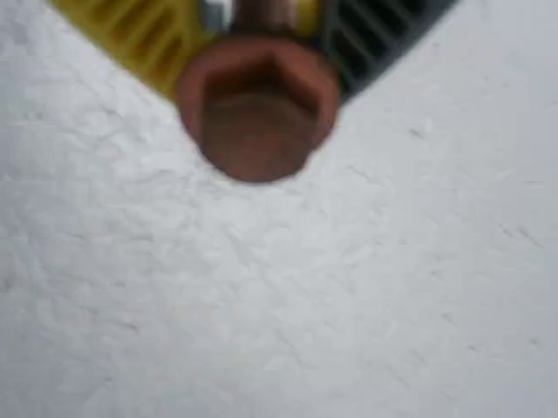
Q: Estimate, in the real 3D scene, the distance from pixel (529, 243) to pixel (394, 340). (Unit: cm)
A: ~10.5 centimeters
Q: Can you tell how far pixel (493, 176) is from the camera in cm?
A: Its depth is about 23.8 centimeters.
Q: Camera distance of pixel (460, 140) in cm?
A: The depth is 23.8 centimeters.
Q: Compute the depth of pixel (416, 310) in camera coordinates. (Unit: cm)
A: Around 26.4 centimeters.
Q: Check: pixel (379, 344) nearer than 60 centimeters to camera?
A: yes
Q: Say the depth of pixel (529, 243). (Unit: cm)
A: 24.1 centimeters or so.
